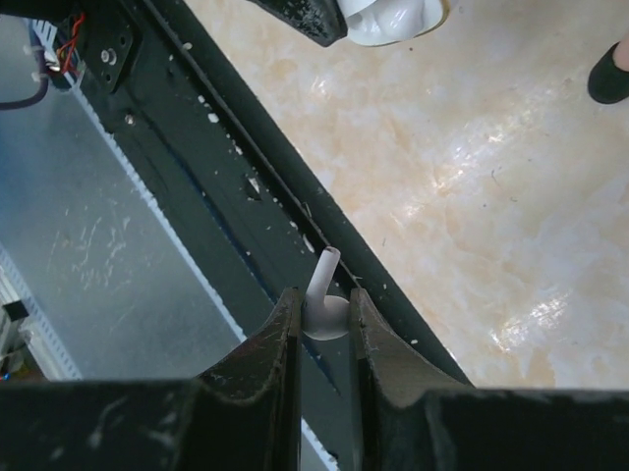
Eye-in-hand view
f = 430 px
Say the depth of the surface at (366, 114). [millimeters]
~263 millimeters
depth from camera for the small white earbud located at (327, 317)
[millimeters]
~139 millimeters
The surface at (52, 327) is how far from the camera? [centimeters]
~62.0 centimeters
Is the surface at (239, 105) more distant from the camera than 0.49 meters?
no
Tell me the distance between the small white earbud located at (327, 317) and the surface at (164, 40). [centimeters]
~30.7 centimeters
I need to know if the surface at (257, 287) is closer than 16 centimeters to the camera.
no
